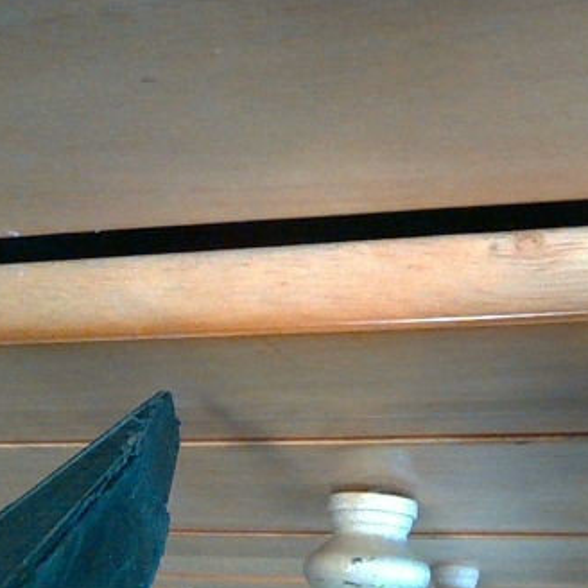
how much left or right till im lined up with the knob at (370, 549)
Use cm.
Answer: left: 1.3 cm
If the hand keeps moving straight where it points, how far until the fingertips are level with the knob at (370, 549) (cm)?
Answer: 0.9 cm
